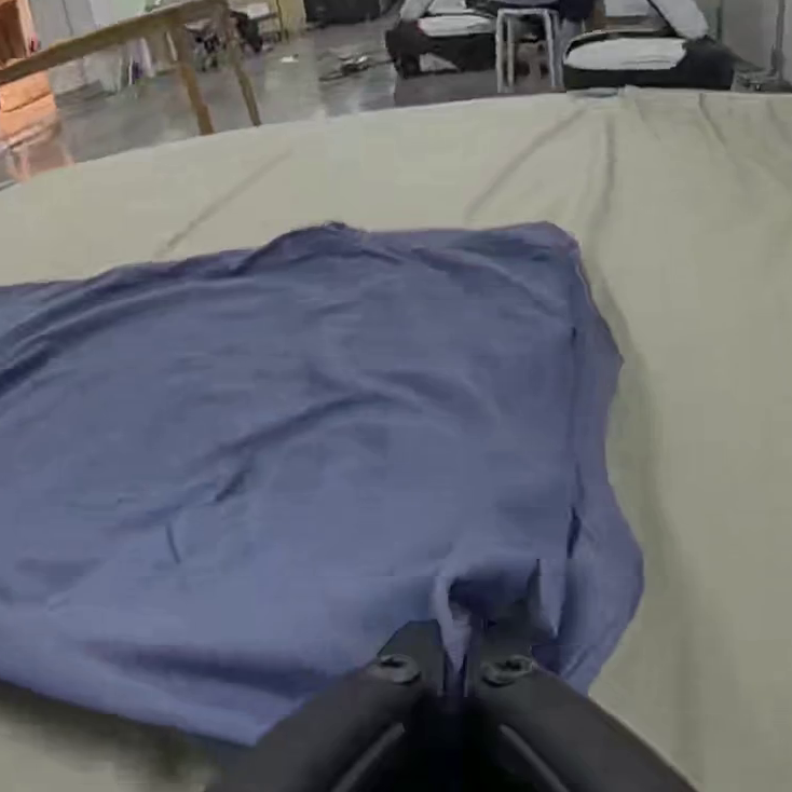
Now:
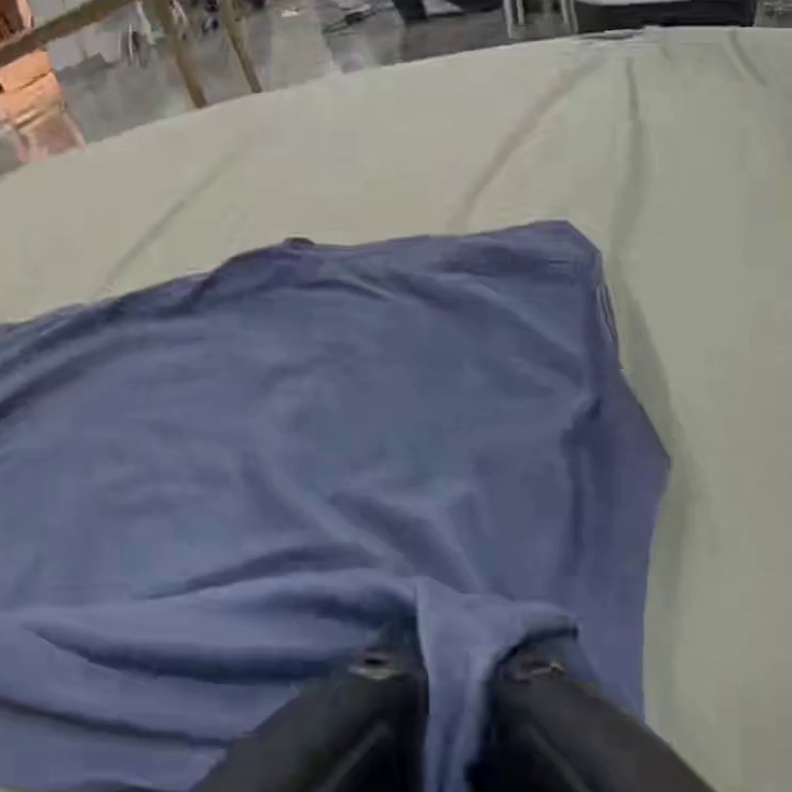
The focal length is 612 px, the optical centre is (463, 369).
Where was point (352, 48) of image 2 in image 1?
[346, 96]
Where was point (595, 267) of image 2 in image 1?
[573, 252]
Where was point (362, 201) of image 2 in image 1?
[380, 207]
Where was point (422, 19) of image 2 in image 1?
[416, 74]
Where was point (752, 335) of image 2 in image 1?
[691, 303]
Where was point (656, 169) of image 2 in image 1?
[624, 194]
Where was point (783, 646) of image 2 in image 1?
[713, 490]
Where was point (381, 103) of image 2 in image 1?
[391, 136]
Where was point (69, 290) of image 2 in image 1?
[114, 263]
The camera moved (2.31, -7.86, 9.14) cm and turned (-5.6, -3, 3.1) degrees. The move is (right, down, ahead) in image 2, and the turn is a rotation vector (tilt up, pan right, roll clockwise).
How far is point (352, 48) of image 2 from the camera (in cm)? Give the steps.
Same point in image 1: (346, 96)
Lens distortion: too large to triangulate
Depth ≈ 324.9 cm
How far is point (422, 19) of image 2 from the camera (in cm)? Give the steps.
Same point in image 1: (416, 74)
Lens distortion: too large to triangulate
Depth ≈ 329.4 cm
